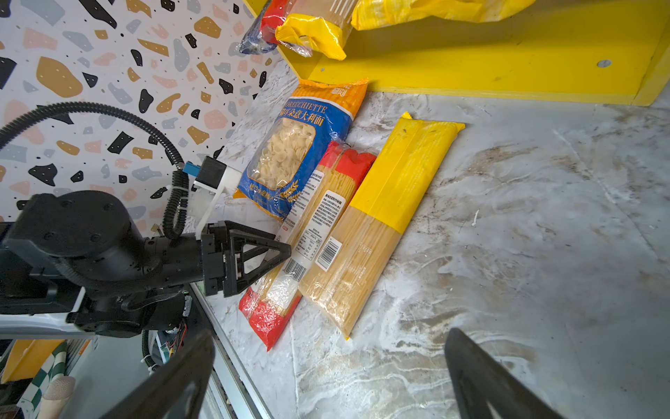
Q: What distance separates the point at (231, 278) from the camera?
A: It's roughly 25.4 cm from the lens.
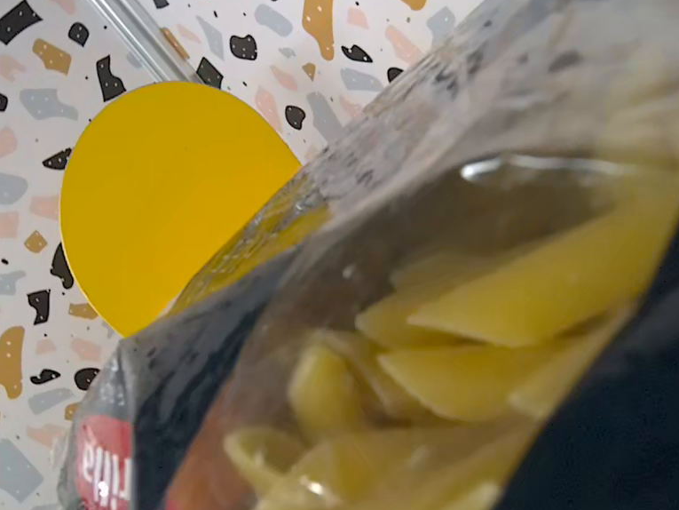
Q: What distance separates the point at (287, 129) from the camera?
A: It's roughly 68.1 cm from the lens.
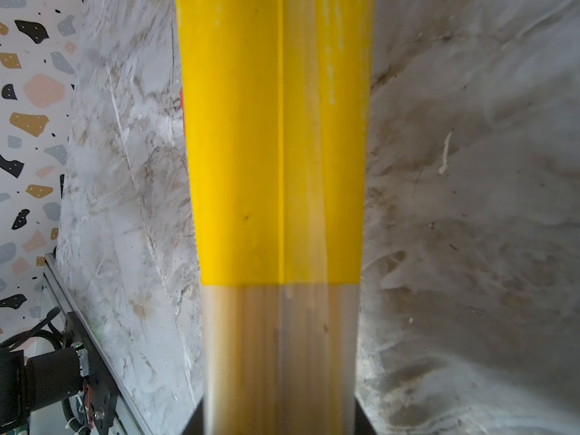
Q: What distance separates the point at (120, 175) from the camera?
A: It's roughly 34.3 cm from the lens.
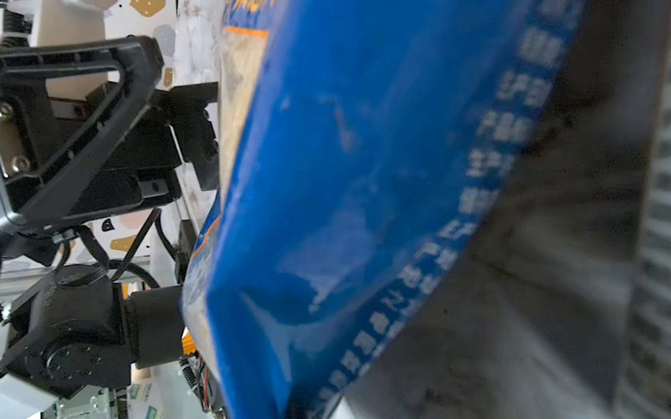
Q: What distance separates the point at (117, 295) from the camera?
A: It's roughly 32.2 cm from the lens.
